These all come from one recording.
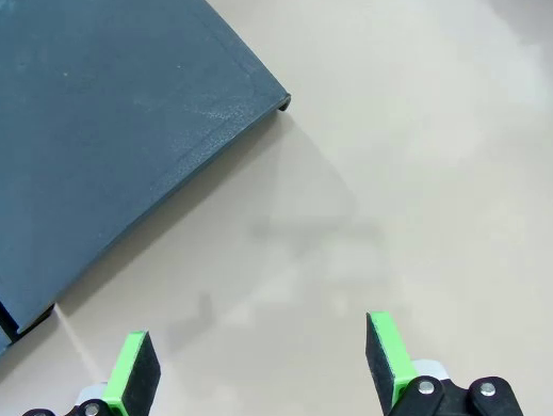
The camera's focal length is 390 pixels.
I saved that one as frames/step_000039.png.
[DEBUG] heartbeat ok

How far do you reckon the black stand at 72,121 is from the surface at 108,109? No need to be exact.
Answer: About 2 cm
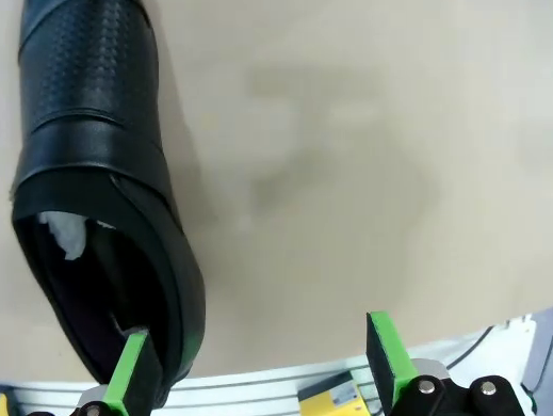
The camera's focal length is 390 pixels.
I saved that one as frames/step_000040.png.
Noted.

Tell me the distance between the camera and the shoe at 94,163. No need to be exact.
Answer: About 14 cm
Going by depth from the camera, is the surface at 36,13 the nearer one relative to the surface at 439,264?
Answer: Yes
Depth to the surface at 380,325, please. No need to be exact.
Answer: About 12 cm
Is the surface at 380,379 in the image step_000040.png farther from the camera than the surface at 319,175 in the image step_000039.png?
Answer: No
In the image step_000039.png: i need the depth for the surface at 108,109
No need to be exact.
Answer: About 19 cm
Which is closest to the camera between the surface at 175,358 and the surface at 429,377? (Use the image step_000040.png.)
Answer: The surface at 429,377
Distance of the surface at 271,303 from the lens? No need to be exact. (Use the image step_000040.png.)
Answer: About 26 cm
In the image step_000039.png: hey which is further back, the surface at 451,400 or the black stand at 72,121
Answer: The black stand at 72,121
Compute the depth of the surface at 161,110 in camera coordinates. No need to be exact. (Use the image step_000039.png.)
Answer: About 19 cm
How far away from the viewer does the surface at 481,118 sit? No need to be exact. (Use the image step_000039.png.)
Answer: About 24 cm
